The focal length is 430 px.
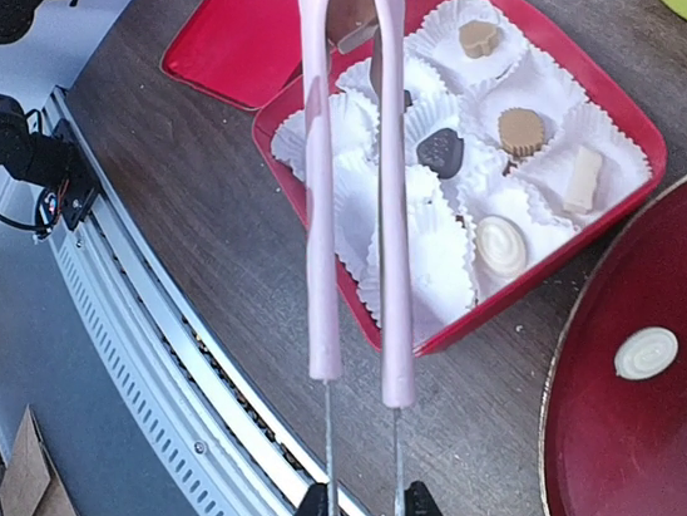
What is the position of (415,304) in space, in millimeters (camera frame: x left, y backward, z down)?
(-45, -260, 29)

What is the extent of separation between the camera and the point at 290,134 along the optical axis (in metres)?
0.28

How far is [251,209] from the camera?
328 mm

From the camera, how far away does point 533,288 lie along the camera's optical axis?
225 mm

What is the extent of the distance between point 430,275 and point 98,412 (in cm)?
36.2

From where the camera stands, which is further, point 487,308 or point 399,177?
point 487,308

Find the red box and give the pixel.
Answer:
(543, 256)

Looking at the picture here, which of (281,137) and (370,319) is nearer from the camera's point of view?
(370,319)

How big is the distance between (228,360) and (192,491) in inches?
4.86

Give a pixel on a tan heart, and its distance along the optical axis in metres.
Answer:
(477, 37), 0.251 metres

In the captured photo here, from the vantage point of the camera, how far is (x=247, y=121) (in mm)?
347

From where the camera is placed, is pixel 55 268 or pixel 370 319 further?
pixel 55 268

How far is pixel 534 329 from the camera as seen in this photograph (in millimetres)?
228

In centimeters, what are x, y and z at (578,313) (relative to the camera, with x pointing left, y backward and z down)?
(-12.3, -19.8, 2.8)

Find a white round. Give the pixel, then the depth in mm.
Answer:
[500,240], 228 mm

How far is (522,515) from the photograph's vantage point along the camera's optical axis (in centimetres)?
20.9

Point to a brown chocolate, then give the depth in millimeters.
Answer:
[354,14], 95 millimeters

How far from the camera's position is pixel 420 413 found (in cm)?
24.7

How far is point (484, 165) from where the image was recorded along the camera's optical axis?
9.14 inches

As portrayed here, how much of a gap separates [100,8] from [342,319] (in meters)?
0.59

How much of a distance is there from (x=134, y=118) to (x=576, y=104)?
0.43 metres

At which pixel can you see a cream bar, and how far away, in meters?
[581, 181], 0.209 meters

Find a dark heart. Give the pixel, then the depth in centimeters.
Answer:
(440, 152), 24.9 centimeters
